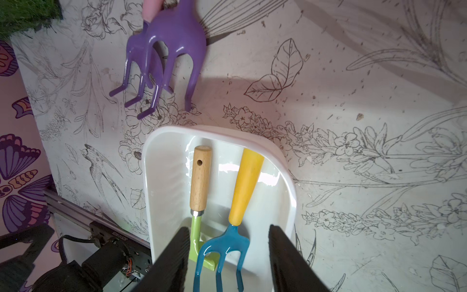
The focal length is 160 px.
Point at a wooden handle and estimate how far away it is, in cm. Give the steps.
Pixel: (203, 151)
Opposite edges: (197, 211), (203, 145)
Span in pixels = √((203 - 197)² + (211 - 145)²) = 66 px
Real span ≈ 8.2 cm
Depth = focal length · real span / span in pixels = 160 · 8.2 / 66 = 19.9 cm
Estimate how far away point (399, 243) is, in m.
0.169
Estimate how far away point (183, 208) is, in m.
0.266
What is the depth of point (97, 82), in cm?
27.5
